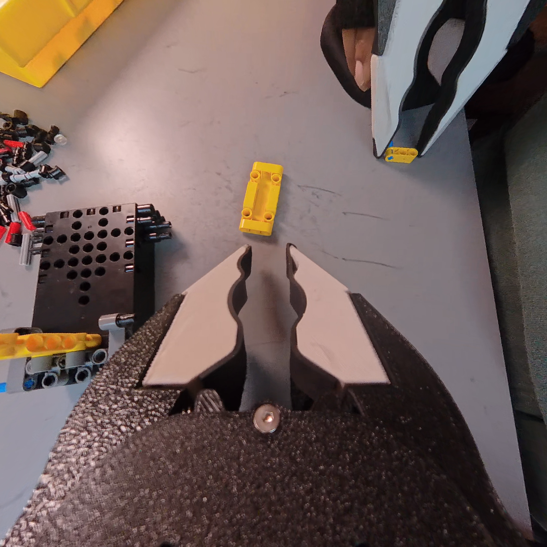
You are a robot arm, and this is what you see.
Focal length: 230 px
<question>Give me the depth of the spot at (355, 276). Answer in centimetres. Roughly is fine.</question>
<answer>16cm</answer>
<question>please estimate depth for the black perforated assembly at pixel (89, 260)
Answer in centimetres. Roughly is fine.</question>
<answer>14cm</answer>
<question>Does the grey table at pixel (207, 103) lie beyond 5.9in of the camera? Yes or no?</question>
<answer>yes</answer>
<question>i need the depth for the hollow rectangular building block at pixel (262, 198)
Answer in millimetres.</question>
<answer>173mm</answer>
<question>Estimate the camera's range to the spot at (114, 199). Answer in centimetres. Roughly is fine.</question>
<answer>18cm</answer>
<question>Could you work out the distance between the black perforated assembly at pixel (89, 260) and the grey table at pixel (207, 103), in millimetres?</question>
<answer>161mm</answer>
